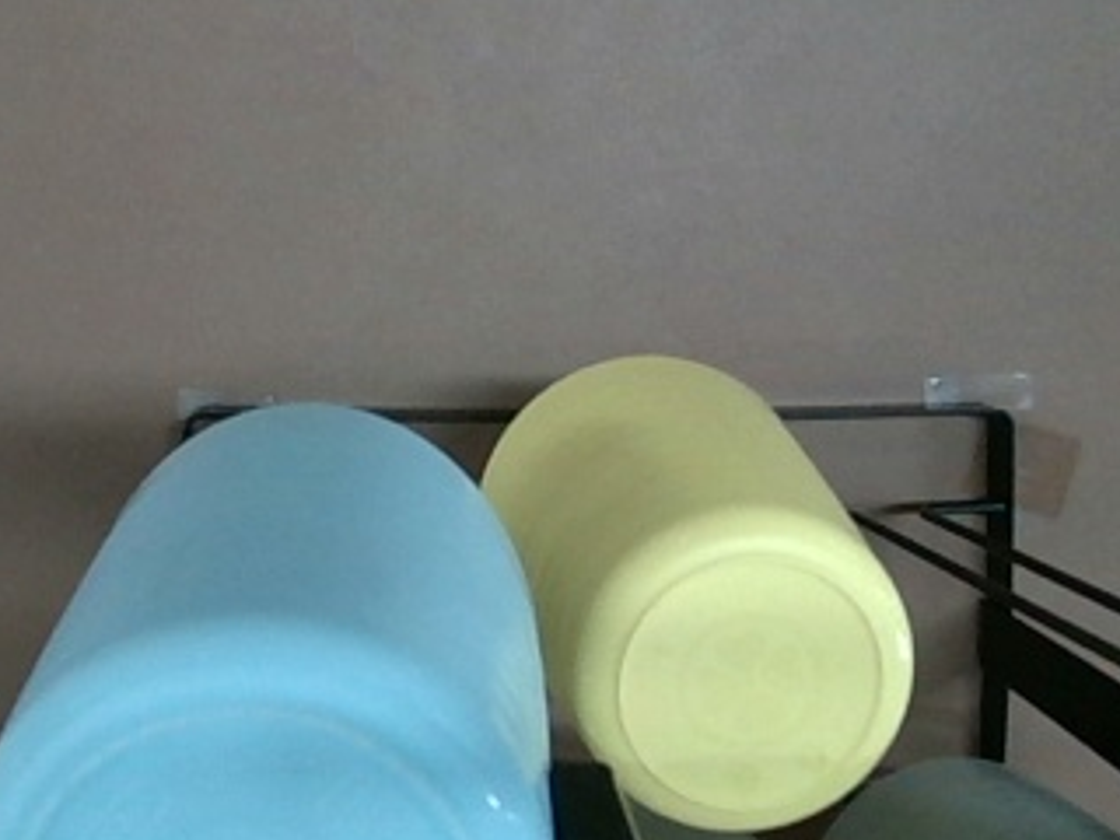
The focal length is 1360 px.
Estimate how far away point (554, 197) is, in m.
0.38
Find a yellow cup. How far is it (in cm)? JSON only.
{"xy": [722, 621], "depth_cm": 21.9}
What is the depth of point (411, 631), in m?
0.14
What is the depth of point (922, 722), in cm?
39.2
